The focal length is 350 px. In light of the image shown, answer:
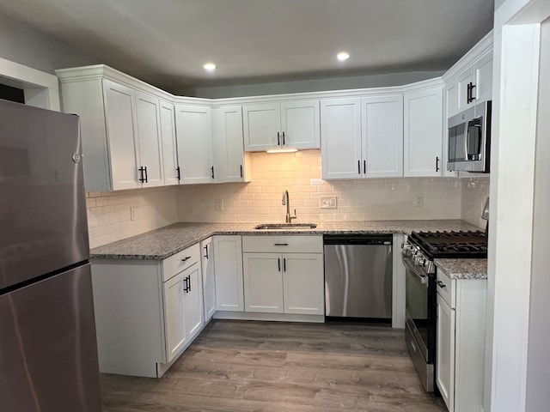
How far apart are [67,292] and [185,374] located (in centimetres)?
150

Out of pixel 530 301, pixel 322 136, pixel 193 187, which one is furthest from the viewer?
pixel 193 187

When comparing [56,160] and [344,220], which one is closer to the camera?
[56,160]

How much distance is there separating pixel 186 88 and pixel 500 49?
319 cm

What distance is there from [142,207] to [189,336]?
4.48 feet

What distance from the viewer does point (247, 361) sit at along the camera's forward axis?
9.36 ft

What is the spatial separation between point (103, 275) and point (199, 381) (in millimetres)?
1065

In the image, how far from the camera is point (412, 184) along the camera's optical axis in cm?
377

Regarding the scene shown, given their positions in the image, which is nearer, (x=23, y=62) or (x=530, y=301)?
(x=530, y=301)

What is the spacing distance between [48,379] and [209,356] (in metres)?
1.66

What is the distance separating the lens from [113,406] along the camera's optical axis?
2336 millimetres

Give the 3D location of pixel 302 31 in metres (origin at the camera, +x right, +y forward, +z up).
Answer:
(0.20, 2.53, 1.25)

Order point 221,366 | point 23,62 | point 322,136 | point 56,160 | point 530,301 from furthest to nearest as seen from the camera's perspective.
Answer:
1. point 322,136
2. point 221,366
3. point 23,62
4. point 530,301
5. point 56,160

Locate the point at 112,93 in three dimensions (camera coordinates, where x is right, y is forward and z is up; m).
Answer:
(-1.21, 2.61, 0.83)

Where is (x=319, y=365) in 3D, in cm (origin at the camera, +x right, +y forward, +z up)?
(35, 276, -125)

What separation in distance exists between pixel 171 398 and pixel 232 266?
1374mm

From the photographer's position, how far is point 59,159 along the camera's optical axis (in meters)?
1.49

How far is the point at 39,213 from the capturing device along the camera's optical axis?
54.6 inches

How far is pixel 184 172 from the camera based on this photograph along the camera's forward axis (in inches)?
142

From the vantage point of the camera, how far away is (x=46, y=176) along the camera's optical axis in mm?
1424

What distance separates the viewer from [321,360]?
2820 millimetres

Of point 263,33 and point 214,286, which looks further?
point 214,286

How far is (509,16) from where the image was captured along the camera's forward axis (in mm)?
1626
